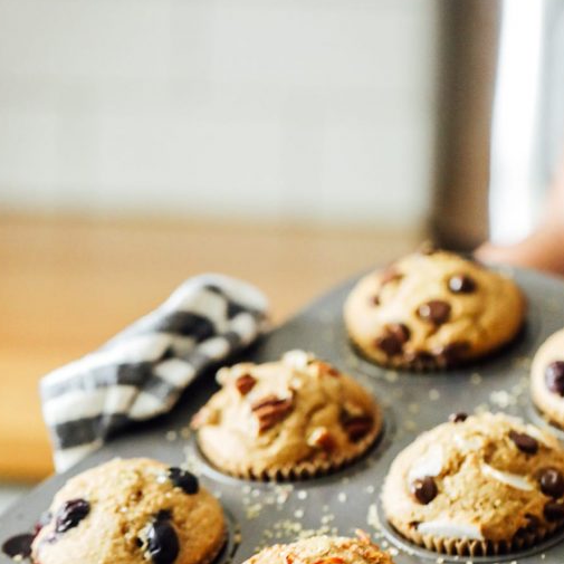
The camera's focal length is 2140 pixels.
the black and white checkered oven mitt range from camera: 0.927m
